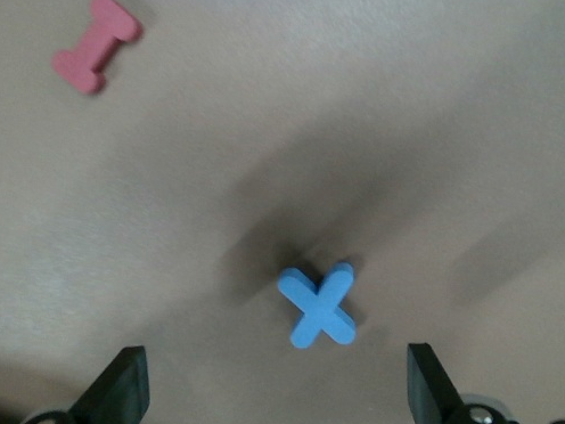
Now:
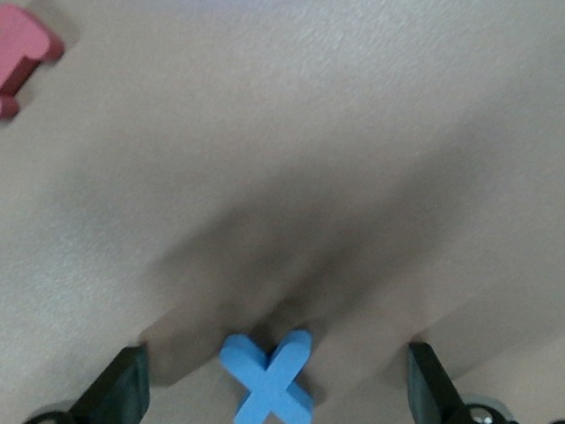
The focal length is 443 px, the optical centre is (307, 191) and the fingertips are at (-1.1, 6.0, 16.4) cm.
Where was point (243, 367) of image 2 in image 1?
[298, 293]
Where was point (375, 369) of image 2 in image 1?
[408, 293]
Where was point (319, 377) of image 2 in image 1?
[361, 300]
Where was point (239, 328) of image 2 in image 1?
[292, 262]
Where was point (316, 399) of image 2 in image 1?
[359, 318]
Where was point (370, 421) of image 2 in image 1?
[405, 335]
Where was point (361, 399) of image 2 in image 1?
[398, 317]
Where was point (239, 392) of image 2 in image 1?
[295, 313]
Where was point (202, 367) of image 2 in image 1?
[262, 292]
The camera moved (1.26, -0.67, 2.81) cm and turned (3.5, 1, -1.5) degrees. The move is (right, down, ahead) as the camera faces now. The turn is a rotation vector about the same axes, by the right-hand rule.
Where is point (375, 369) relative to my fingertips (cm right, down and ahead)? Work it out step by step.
In image 1: (408, 293)
Lens distortion: small
With the camera's turn undone = (408, 293) rotated by (-3.5, -1, 1.5) degrees = (398, 324)
Parallax in y = 324 - 369 = -45 px
Pixels from centre = 324 - 191 = 133 px
Depth = (focal length × move down - pixels from centre × move ahead) / parallax = (443 × (-0.67) - 133 × 2.81) / (-45) = (-296.81 - 373.73) / (-45) = -670.54 / (-45) = 14.9 cm
Right of the camera = (x - centre x) × depth / focal length = (375 - 307) × 14.9 / 443 = 2.3 cm
Down from the camera = (y - centre y) × depth / focal length = (369 - 191) × 14.9 / 443 = 6.0 cm
From the fingertips = (right, down, depth) - fingertips = (2.3, 6.0, 14.9) - (-1.1, 6.0, 16.4) = (3.4, 0.0, -1.5) cm
Would closing now pinch that exact spot? maybe
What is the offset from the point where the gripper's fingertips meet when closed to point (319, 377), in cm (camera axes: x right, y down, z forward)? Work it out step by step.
In image 1: (361, 300)
Lens distortion: small
With the camera's turn undone = (361, 300) rotated by (-3.5, -1, 1.5) degrees = (351, 330)
Parallax in y = 330 - 377 = -47 px
Pixels from centre = 330 - 191 = 139 px
Depth = (focal length × move down - pixels from centre × move ahead) / parallax = (443 × (-0.67) - 139 × 2.81) / (-47) = (-296.81 - 390.59) / (-47) = -687.4 / (-47) = 14.6 cm
Right of the camera = (x - centre x) × depth / focal length = (319 - 307) × 14.6 / 443 = 0.4 cm
Down from the camera = (y - centre y) × depth / focal length = (377 - 191) × 14.6 / 443 = 6.1 cm
From the fingertips = (right, down, depth) - fingertips = (0.4, 6.1, 14.6) - (-1.1, 6.0, 16.4) = (1.5, 0.1, -1.8) cm
Would closing now pinch that exact spot? yes
